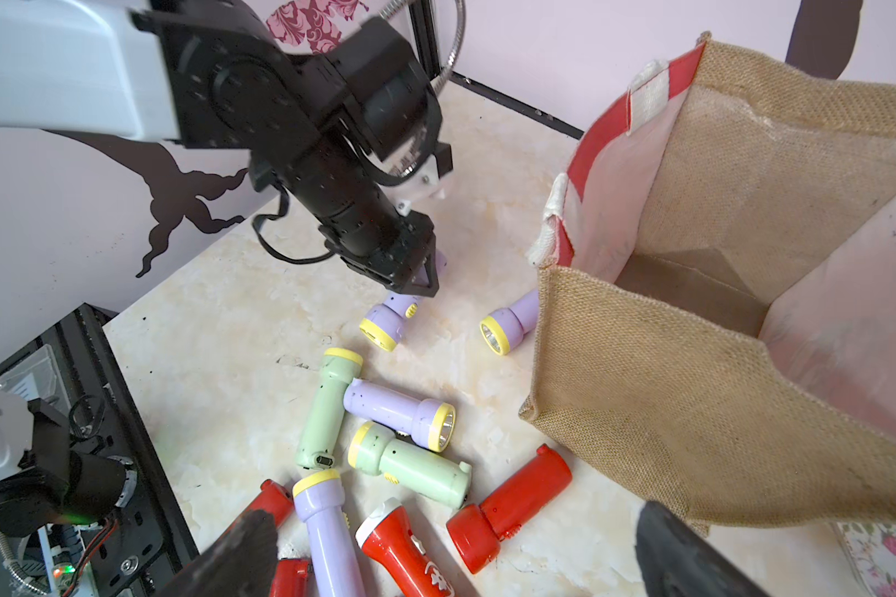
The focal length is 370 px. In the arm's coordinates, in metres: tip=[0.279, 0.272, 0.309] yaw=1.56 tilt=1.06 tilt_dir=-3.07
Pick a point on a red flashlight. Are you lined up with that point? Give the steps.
Red flashlight: pixel (482, 524)
Going straight down, the gripper lands at: (499, 568)
Offset right in the picture ≈ -0.012 m
Offset up in the picture ≈ 0.029 m
Picture right, in the arm's axes = (cos(yaw), sin(yaw)) = (cos(1.56), sin(1.56)) = (0.011, 1.000)
Picture up, in the arm's axes = (-sin(yaw), cos(yaw)) = (-1.000, 0.011)
Move = offset right * picture right + offset up * picture up = -0.012 * (0.011, 1.000) + 0.029 * (-1.000, 0.011) = (-0.029, -0.012) m
Target = tip + move = (0.279, 0.272) + (-0.029, -0.012) = (0.250, 0.260) m
Distance to move = sqrt((-0.029)^2 + (-0.012)^2) = 0.031 m
Lined up (within 0.02 m)? 0.031 >= 0.02, so no
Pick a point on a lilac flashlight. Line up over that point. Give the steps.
Lilac flashlight: pixel (383, 324)
Going straight down, the gripper lands at: (499, 568)
Offset right in the picture ≈ -0.116 m
Offset up in the picture ≈ 0.213 m
Picture right, in the arm's axes = (cos(yaw), sin(yaw)) = (cos(1.56), sin(1.56)) = (0.011, 1.000)
Picture up, in the arm's axes = (-sin(yaw), cos(yaw)) = (-1.000, 0.011)
Move = offset right * picture right + offset up * picture up = -0.116 * (0.011, 1.000) + 0.213 * (-1.000, 0.011) = (-0.214, -0.114) m
Target = tip + move = (0.279, 0.272) + (-0.214, -0.114) = (0.065, 0.158) m
Distance to move = sqrt((-0.214)^2 + (-0.114)^2) = 0.242 m
Lined up before the move (within 0.02 m)? 0.242 >= 0.02, so no
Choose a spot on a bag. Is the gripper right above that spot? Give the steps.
Bag: pixel (761, 253)
Going straight down, the gripper lands at: (499, 568)
Offset right in the picture ≈ 0.272 m
Offset up in the picture ≈ 0.243 m
Picture right, in the arm's axes = (cos(yaw), sin(yaw)) = (cos(1.56), sin(1.56)) = (0.011, 1.000)
Picture up, in the arm's axes = (-sin(yaw), cos(yaw)) = (-1.000, 0.011)
Move = offset right * picture right + offset up * picture up = 0.272 * (0.011, 1.000) + 0.243 * (-1.000, 0.011) = (-0.240, 0.275) m
Target = tip + move = (0.279, 0.272) + (-0.240, 0.275) = (0.039, 0.547) m
Distance to move = sqrt((-0.240)^2 + 0.275^2) = 0.365 m
Lined up (within 0.02 m)? 0.365 >= 0.02, so no
